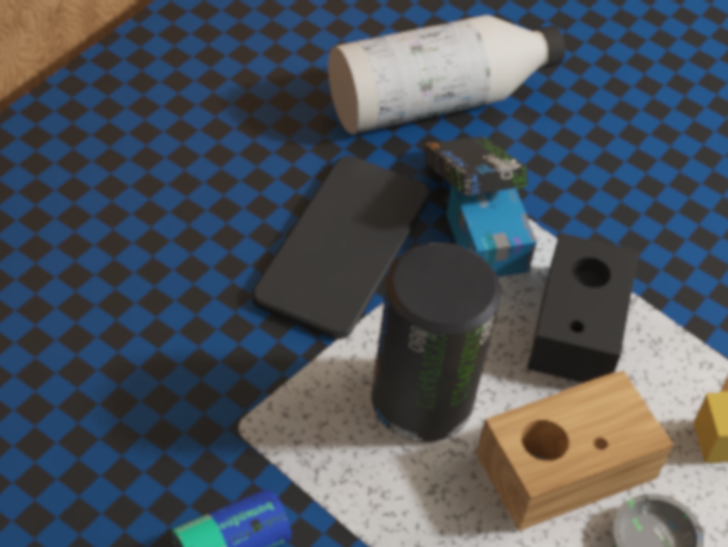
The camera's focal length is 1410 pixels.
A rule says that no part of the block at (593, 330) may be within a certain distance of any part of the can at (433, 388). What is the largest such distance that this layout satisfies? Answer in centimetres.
4.2
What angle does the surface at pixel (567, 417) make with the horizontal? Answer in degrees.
1
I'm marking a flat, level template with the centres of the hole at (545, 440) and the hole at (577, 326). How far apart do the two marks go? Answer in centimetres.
9.2
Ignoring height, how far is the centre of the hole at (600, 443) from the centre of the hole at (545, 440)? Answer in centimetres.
3.3
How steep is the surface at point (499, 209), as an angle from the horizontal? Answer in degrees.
0
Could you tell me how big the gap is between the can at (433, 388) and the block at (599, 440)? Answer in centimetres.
1.6
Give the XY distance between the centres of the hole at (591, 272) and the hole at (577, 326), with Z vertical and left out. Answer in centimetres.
4.7
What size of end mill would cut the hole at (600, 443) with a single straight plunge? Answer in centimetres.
0.9
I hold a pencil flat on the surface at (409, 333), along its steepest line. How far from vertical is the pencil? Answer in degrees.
1
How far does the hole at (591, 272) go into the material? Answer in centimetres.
1.4
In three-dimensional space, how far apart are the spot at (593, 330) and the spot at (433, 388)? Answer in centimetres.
12.9
